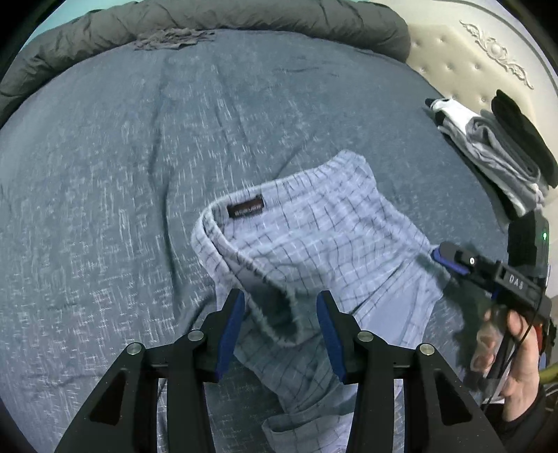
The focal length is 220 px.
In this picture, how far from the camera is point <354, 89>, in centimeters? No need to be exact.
37 cm
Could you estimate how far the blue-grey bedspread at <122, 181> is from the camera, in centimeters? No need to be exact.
17 cm
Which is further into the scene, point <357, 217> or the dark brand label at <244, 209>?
point <357, 217>
